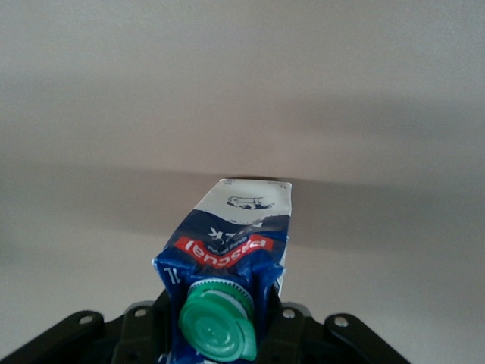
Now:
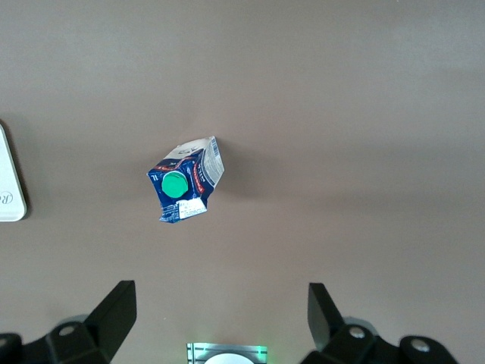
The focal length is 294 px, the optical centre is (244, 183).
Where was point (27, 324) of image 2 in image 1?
out of view
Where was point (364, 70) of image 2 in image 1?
out of view
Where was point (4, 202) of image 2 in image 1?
out of view
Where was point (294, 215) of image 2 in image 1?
[403, 293]
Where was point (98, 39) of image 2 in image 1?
out of view
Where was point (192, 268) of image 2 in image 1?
hidden
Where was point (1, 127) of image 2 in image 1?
out of view
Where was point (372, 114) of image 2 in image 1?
out of view
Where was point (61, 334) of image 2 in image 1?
on the gripper
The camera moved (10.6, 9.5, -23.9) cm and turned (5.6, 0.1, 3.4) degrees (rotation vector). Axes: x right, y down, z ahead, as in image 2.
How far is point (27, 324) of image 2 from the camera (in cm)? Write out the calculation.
Match in image 1: out of view, so can't triangulate
Depth: about 70.9 cm
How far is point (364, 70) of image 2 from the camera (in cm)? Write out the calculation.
Match in image 1: out of view, so can't triangulate
Depth: about 49.6 cm
